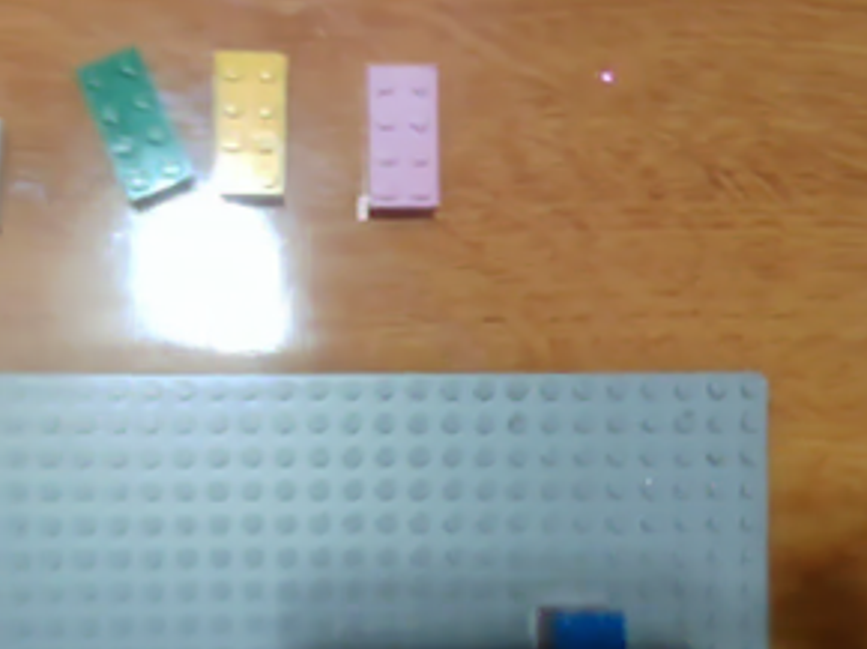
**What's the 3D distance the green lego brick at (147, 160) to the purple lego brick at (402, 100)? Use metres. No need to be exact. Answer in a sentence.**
The straight-line distance between the green lego brick at (147, 160) and the purple lego brick at (402, 100) is 0.06 m.

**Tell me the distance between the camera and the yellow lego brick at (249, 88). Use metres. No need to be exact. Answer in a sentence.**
In this image, the depth of the yellow lego brick at (249, 88) is roughly 0.31 m.

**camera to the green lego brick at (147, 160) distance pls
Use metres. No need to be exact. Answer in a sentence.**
The green lego brick at (147, 160) has a depth from the camera of 0.31 m.

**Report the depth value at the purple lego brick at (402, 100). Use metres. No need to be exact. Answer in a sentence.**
The depth of the purple lego brick at (402, 100) is 0.31 m.

